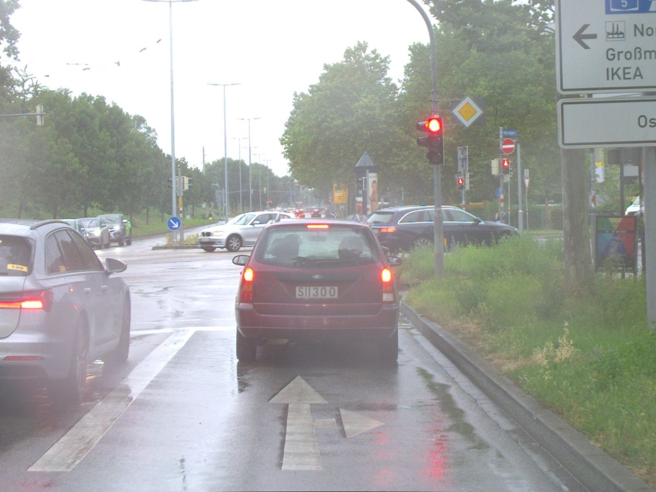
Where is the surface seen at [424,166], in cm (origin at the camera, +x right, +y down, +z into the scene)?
(101, -82, 1463)

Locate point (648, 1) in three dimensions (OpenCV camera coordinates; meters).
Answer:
(3.26, -2.47, 14.26)

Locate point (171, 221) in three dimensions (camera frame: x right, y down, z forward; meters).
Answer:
(-6.52, -1.02, 58.57)

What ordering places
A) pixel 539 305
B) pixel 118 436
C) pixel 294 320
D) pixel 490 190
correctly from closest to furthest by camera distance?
pixel 118 436 → pixel 294 320 → pixel 490 190 → pixel 539 305

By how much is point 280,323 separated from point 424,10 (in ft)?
11.7

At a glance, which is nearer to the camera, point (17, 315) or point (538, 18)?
point (17, 315)

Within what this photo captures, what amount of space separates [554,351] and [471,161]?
2294mm

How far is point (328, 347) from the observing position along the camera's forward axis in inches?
571

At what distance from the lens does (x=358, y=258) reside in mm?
14582

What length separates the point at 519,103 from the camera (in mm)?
14610

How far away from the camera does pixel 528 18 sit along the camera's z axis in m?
14.5

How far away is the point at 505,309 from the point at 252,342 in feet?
12.7

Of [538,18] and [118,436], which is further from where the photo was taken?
[538,18]

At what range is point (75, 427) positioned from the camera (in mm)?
10363

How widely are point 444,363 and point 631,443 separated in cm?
642

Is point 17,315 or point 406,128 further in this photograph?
point 406,128

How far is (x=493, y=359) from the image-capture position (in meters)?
13.6

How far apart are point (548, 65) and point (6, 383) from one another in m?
6.86

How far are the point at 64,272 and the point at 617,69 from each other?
21.4ft

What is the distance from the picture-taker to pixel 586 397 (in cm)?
978

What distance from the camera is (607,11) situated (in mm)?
14318

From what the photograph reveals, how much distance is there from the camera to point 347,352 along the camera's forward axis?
47.7 ft

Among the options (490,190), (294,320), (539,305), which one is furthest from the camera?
(539,305)
